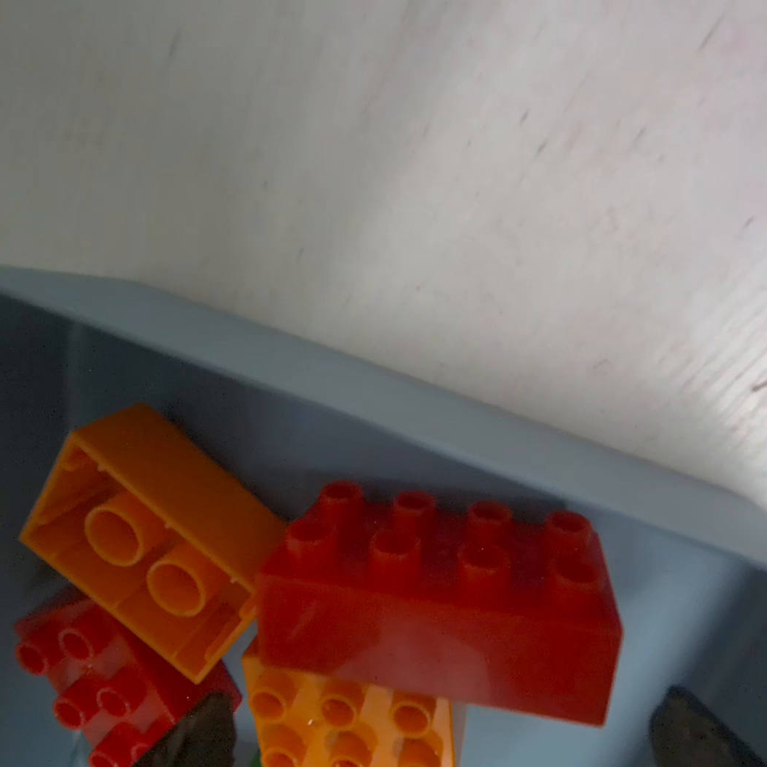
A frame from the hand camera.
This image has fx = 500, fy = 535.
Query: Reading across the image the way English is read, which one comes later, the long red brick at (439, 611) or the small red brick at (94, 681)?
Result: The long red brick.
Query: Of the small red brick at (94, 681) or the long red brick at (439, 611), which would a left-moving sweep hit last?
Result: The small red brick.
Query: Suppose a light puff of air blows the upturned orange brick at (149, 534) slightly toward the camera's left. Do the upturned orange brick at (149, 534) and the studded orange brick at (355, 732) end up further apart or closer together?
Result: Further apart.
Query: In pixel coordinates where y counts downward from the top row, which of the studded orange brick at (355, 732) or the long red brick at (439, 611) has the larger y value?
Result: The studded orange brick.
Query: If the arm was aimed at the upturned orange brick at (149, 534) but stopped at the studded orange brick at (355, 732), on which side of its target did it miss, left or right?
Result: Right.
